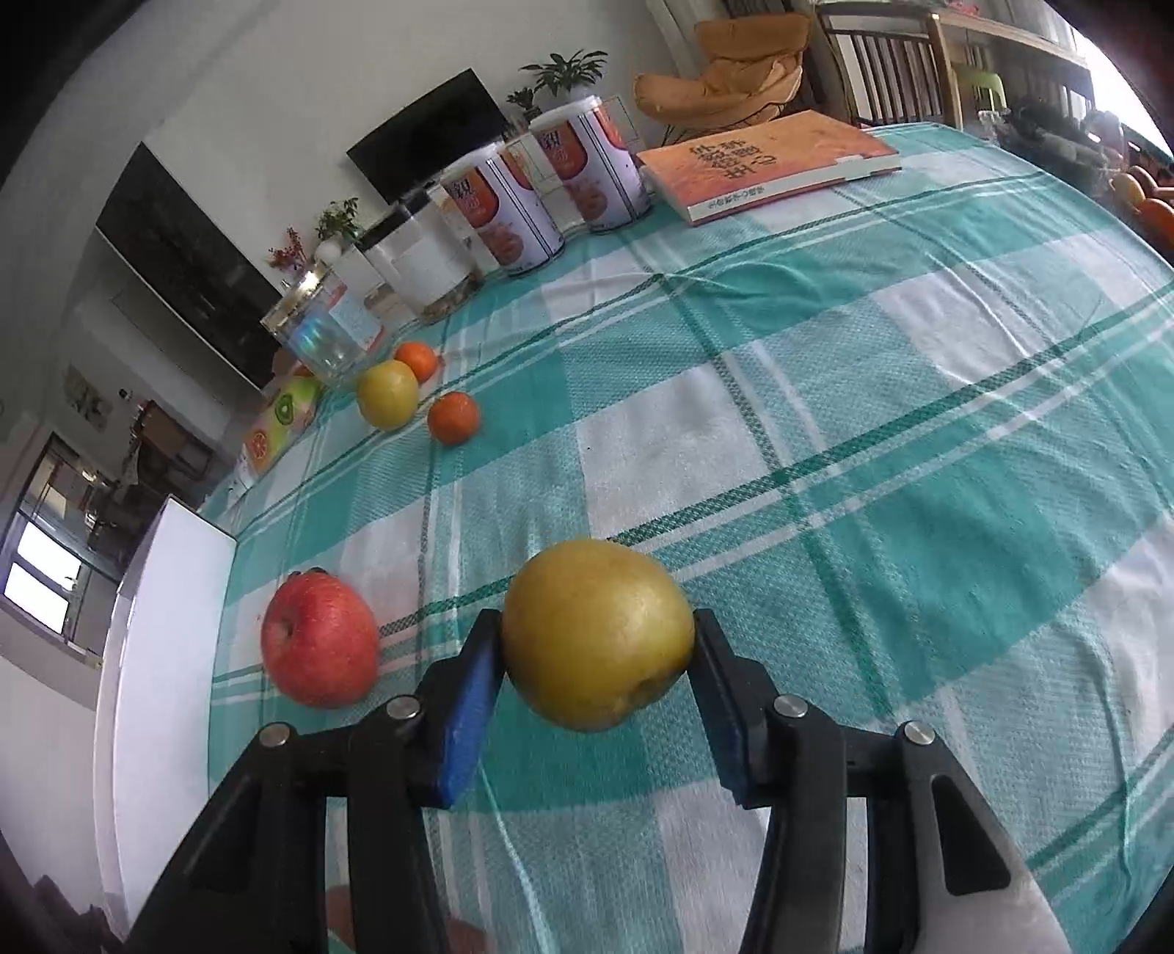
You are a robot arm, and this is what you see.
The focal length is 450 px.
Is it untrue that the yellow pear near (599, 635) is not right of the apple near (320, 641)?
Answer: yes
If a box is put right beside the apple near (320, 641) on its left-hand side in the picture, is it horizontally closer to the yellow pear near (599, 635) than the apple near (320, 641) is?
Answer: no
Compared with the yellow pear near (599, 635), does the apple near (320, 641) need the focus ring turned more toward infinity?
Answer: yes
With only the camera's flash as light, would the small oranges near (453, 417) receive less flash light than the yellow pear near (599, 635)?
Answer: yes
